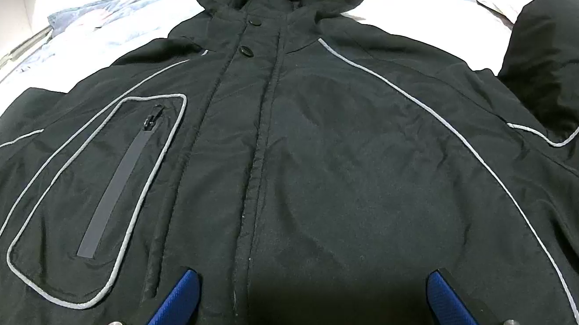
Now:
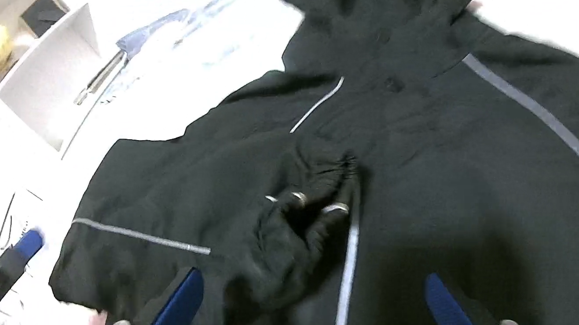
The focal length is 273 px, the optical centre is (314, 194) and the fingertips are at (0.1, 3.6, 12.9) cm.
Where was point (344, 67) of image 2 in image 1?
[213, 40]
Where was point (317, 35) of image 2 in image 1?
[204, 19]
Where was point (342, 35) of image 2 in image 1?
[222, 20]
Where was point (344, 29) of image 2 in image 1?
[227, 16]
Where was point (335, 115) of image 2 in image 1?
[189, 70]
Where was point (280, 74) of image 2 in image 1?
[161, 41]
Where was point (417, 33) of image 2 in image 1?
[286, 23]
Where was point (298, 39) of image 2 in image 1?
[188, 22]
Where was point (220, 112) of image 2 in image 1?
[104, 71]
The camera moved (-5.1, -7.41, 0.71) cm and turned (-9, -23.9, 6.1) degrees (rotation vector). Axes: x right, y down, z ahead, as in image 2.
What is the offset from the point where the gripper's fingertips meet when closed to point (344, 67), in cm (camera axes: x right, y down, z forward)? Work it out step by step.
Same point in image 1: (213, 40)
Lens distortion: too large to triangulate
Estimated depth ≈ 23.1 cm
Right of the camera ≈ 2.7 cm
Down from the camera ≈ -11.7 cm
Offset = (right, down, depth) - fingertips = (2.7, -11.7, 23.1) - (0.1, 3.6, 12.9) = (2.6, -15.3, 10.2) cm
Is that point where the fingertips would close? no
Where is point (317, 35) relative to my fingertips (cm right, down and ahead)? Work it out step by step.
Same point in image 1: (204, 19)
Lens distortion: too large to triangulate
Estimated depth ≈ 26.0 cm
Right of the camera ≈ 0.3 cm
Down from the camera ≈ -17.3 cm
Offset = (right, down, depth) - fingertips = (0.3, -17.3, 26.0) - (0.1, 3.6, 12.9) = (0.2, -20.9, 13.1) cm
Is that point where the fingertips would close? no
